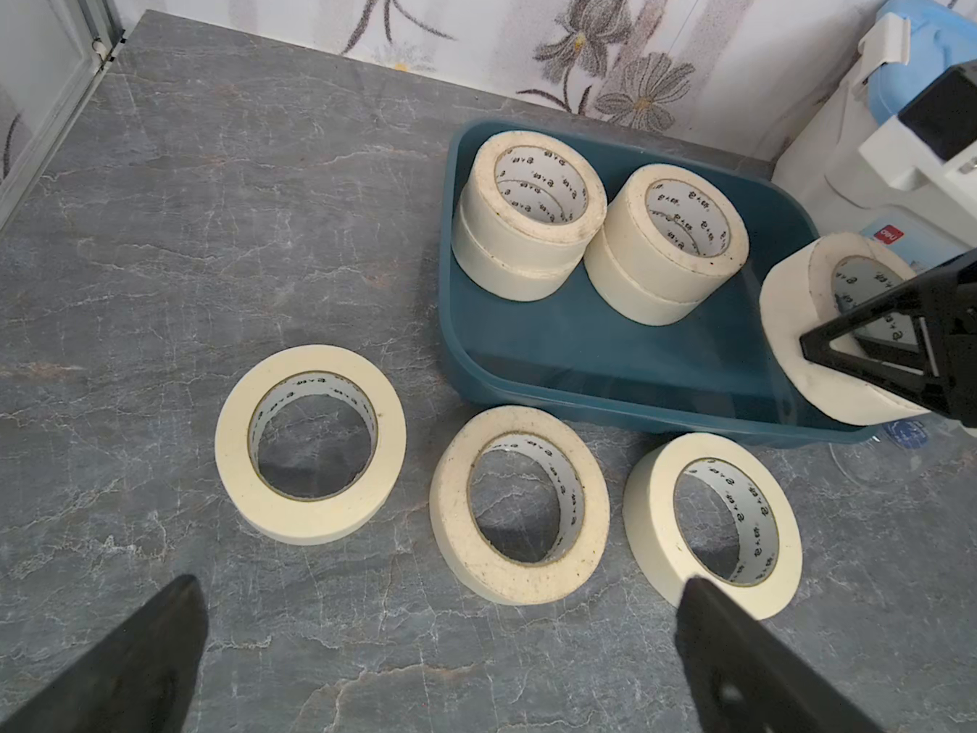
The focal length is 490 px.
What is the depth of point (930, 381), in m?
0.24
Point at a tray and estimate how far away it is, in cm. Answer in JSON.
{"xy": [556, 356], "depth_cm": 40.9}
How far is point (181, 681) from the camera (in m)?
0.09
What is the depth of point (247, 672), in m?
0.27
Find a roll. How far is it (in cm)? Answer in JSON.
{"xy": [305, 371], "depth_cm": 32.3}
